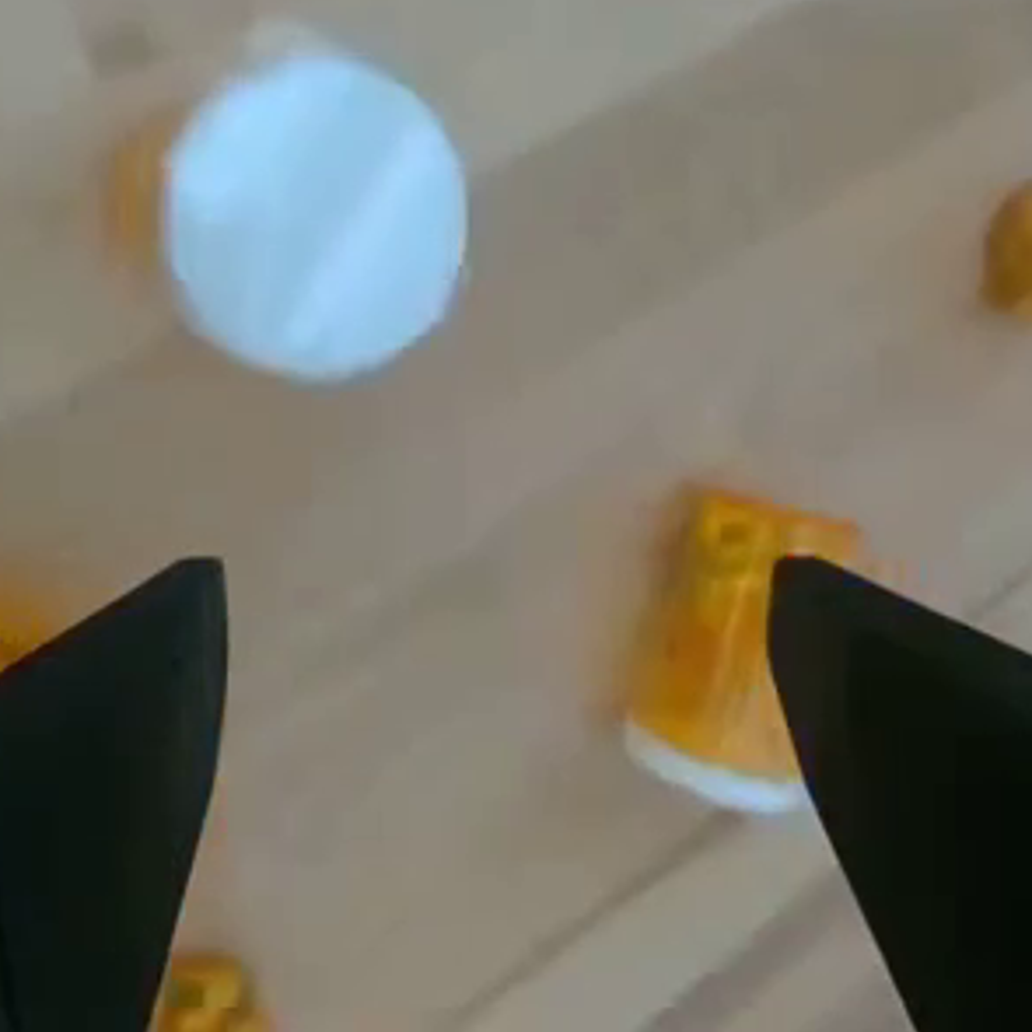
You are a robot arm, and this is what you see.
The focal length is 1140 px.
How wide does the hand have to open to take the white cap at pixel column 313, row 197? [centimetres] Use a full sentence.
A gripper closing on the white cap at pixel column 313, row 197 needs an opening of about 4.4 centimeters.
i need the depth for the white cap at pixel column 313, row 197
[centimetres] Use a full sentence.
The white cap at pixel column 313, row 197 sits 15.7 centimeters from the camera.
